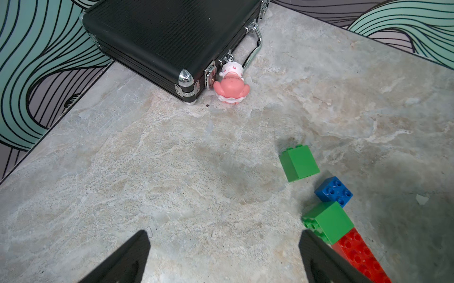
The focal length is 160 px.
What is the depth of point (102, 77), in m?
0.274
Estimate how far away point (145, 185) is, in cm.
22.1
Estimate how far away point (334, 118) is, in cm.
28.1
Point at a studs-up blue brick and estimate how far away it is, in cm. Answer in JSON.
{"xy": [331, 191], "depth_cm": 21.7}
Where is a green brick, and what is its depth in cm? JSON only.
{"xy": [327, 220], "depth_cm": 19.4}
